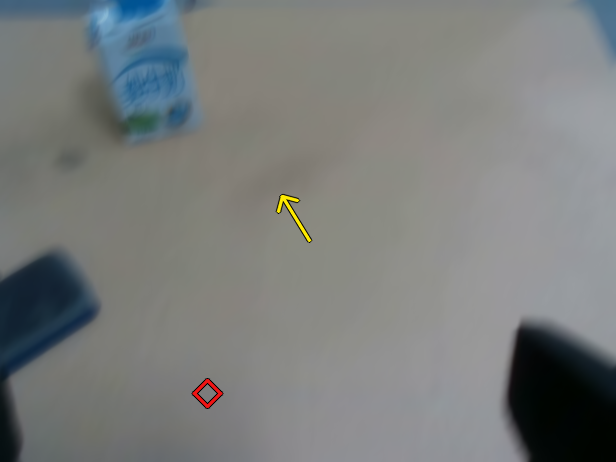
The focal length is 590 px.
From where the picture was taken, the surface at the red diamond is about 38.3 cm away.
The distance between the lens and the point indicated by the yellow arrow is 48.0 cm.
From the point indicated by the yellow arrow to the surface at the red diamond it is 17.2 cm.
